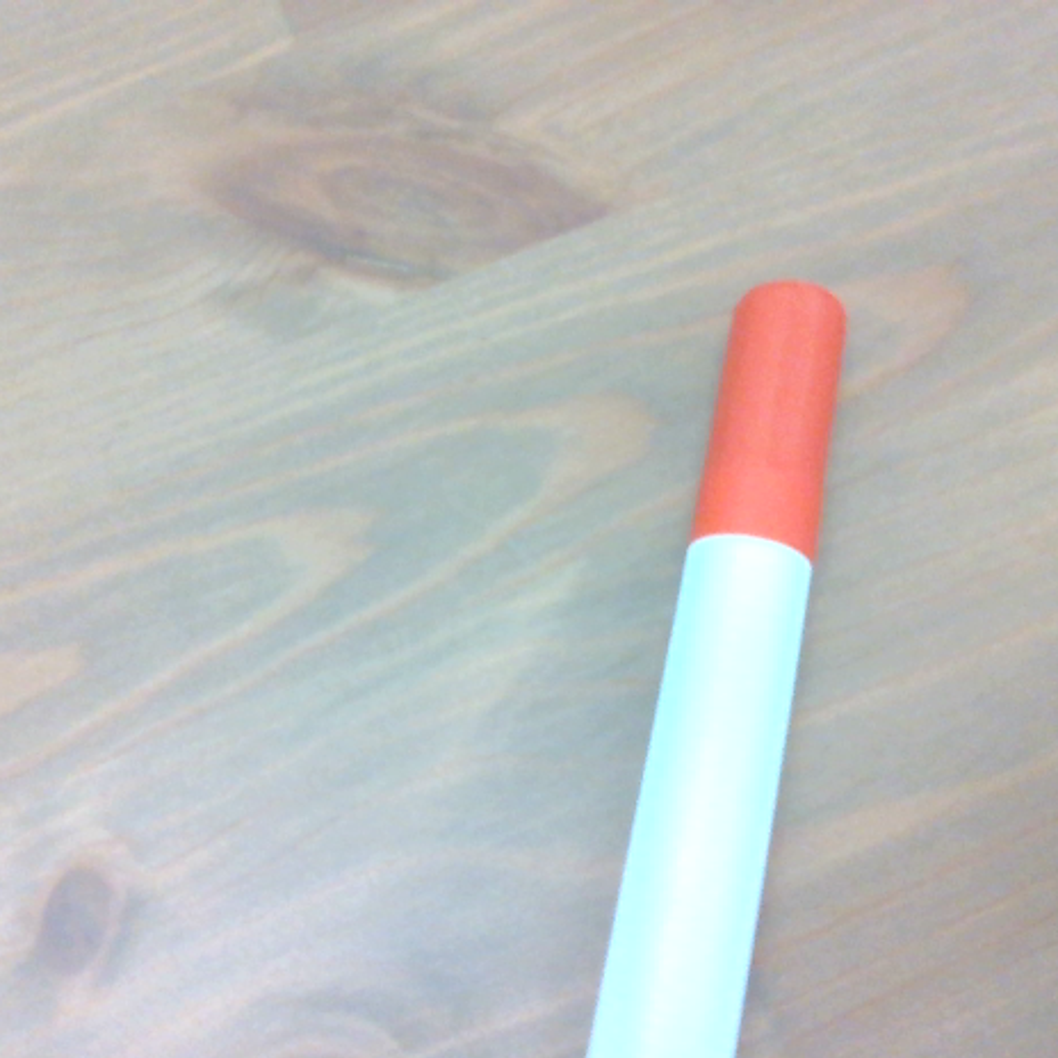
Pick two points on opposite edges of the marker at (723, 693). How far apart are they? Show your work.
Physical size: about 1.4 cm
Opposite edges: (661, 682), (789, 706)
Size in the image = sqrt((789 - 661)^2 + (706 - 682)^2) = 130 px
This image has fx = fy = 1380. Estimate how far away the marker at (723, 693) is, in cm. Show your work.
Distance = focal length * physical size / size in the image = 1380 * 1.4 / 130 = 14.9 cm
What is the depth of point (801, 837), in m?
0.161
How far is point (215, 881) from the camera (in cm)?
16.4
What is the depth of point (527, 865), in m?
0.162
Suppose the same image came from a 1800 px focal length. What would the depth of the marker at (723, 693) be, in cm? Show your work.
Distance = focal length * physical size / size in the image = 1800 * 1.4 / 130 = 19.4 cm
